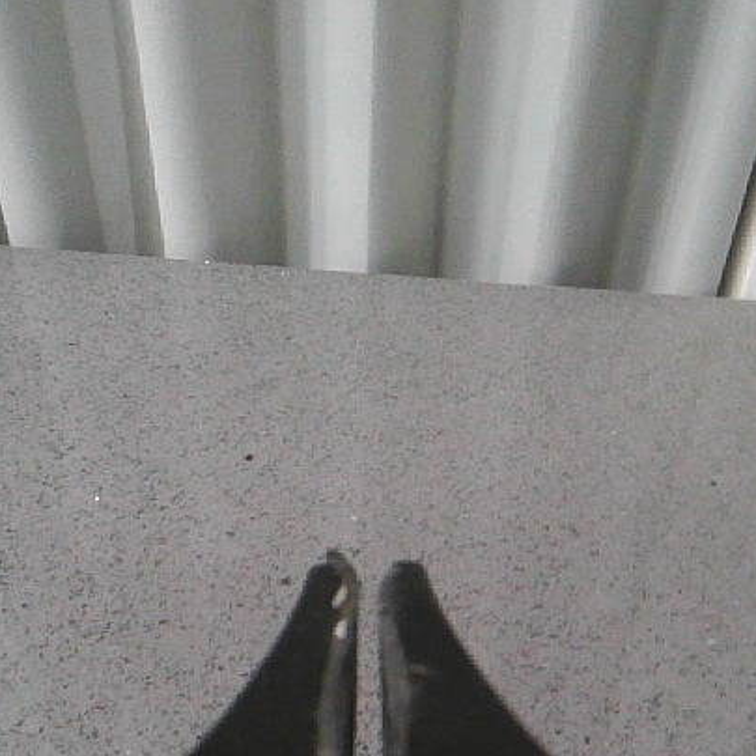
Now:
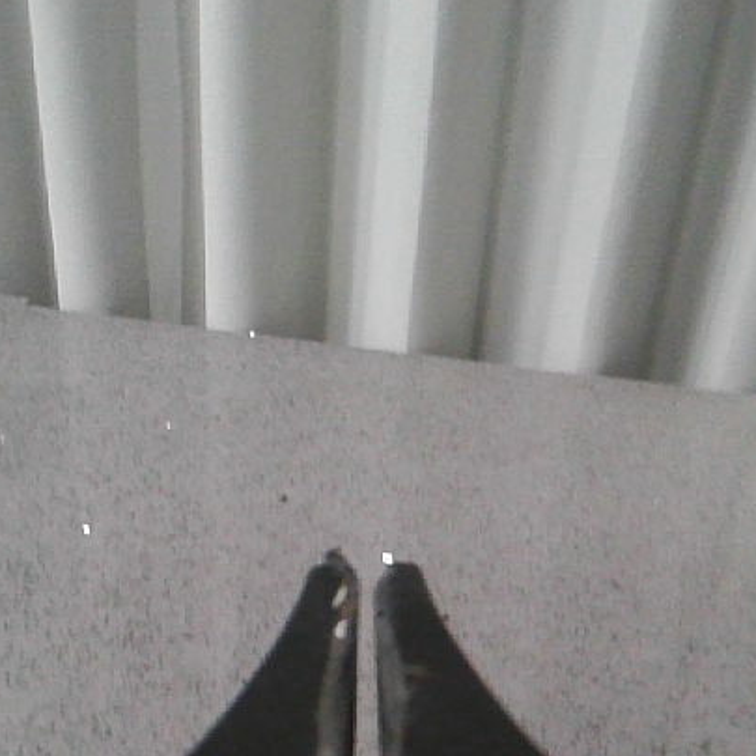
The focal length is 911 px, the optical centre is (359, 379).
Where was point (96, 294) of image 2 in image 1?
[43, 223]
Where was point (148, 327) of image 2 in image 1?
[99, 261]
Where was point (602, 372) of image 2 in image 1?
[561, 280]
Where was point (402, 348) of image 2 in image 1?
[362, 265]
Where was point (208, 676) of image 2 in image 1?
[186, 665]
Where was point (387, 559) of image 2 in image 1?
[353, 519]
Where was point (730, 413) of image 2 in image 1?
[691, 321]
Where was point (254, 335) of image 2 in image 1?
[210, 263]
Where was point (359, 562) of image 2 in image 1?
[326, 526]
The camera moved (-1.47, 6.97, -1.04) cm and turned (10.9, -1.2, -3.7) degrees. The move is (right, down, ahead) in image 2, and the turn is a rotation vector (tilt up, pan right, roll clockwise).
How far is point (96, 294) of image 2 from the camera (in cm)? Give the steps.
Same point in image 1: (43, 223)
Lens distortion: small
Corrected for the turn = (43, 223) rotated by (-10.9, 1.2, 3.7) degrees = (74, 379)
Shift in y = 379 − 294 = 85 px
Pixels from centre = 379 − 379 = 0 px
Depth = (focal length × move down − pixels from centre × move ahead) / shift = (911 × 6.97 − 0 × (-1.04)) / 85 = (6349.67 − 0) / 85 = 6349.67 / 85 = 74.7 cm
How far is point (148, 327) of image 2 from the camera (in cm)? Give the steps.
Same point in image 1: (99, 261)
Lens distortion: small
Corrected for the turn = (99, 261) rotated by (-10.9, 1.2, 3.7) degrees = (124, 419)
Shift in y = 419 − 327 = 92 px
Pixels from centre = 419 − 379 = 40 px
Depth = (focal length × move down − pixels from centre × move ahead) / shift = (911 × 6.97 − 40 × (-1.04)) / 92 = (6349.67 − (-41.6)) / 92 = 6391.27 / 92 = 69.5 cm
